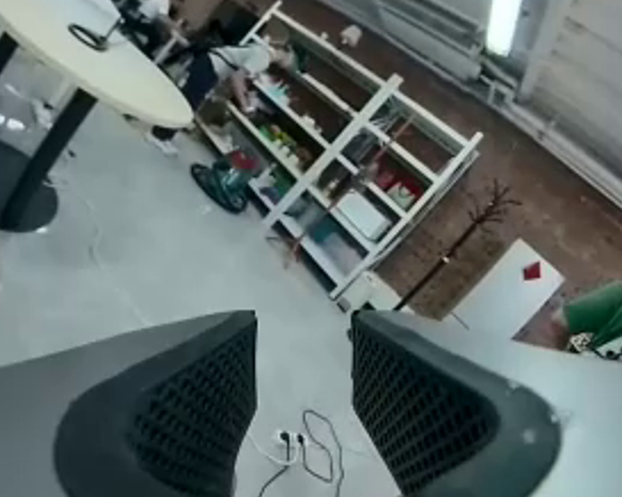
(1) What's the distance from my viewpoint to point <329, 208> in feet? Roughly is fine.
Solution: 10 feet
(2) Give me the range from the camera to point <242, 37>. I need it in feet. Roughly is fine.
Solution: 14 feet
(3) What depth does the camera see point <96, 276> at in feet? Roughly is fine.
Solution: 4 feet
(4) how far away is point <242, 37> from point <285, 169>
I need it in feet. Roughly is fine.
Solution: 7 feet
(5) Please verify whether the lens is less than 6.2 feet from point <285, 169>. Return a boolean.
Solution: False
